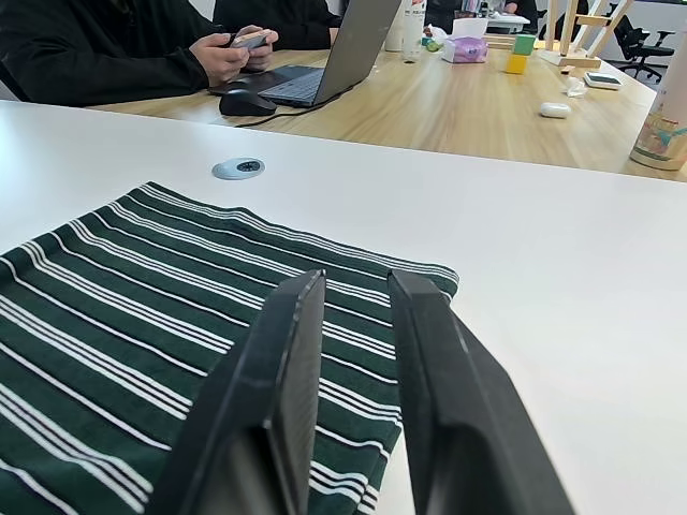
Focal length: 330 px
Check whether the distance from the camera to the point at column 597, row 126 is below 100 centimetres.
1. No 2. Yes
2. Yes
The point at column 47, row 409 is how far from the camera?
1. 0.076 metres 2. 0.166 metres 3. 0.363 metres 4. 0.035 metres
2. 0.166 metres
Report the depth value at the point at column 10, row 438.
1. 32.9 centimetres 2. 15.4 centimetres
2. 15.4 centimetres
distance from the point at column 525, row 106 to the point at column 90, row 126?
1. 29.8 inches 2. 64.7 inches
1. 29.8 inches
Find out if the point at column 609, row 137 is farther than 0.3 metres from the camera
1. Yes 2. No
1. Yes
